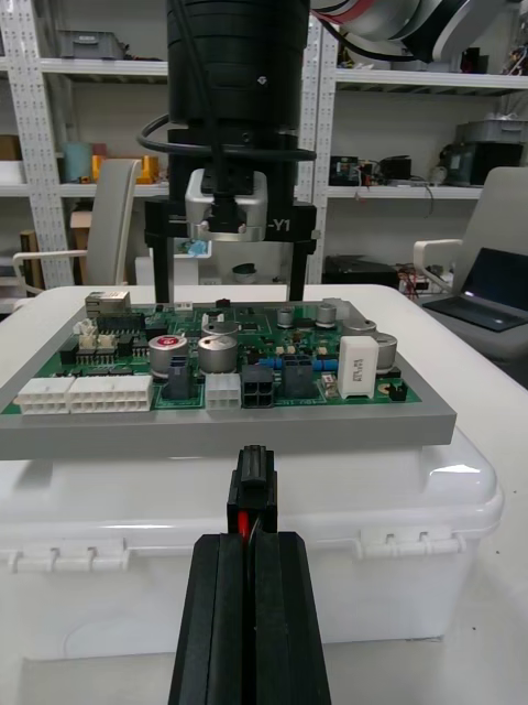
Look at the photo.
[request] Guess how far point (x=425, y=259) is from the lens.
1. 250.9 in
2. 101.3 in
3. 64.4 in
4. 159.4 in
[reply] 3
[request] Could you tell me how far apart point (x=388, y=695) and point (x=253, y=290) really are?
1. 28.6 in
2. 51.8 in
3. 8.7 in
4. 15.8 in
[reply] 1
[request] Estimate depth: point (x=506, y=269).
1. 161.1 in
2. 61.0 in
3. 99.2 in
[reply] 2
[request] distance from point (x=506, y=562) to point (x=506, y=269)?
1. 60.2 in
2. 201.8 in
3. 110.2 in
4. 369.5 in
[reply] 1
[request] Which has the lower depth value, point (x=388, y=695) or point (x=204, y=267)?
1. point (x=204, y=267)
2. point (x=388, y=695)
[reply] 2
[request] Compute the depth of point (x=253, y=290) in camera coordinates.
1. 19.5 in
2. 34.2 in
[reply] 2
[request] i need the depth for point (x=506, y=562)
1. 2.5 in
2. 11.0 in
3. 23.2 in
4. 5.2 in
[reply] 2
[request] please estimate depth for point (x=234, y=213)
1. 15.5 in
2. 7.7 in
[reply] 2
